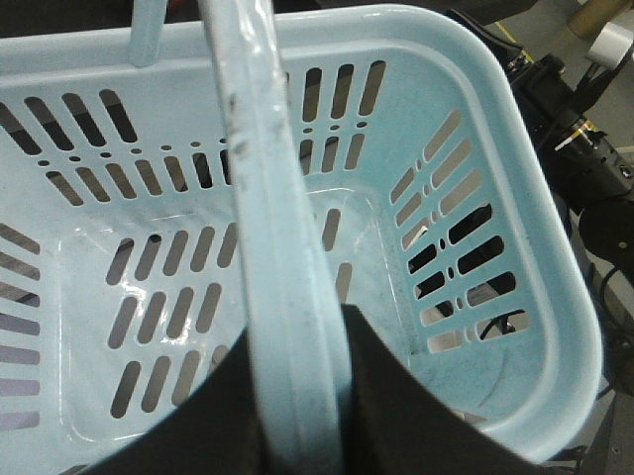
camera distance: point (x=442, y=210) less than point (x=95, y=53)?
no
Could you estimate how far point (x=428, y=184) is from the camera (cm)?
Estimated at 29.1 centimetres.
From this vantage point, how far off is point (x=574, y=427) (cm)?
Estimated at 17.5 centimetres.
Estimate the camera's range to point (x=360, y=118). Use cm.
Looks like 28.8 centimetres.
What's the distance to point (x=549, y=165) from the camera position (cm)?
Depth: 41.2 centimetres.
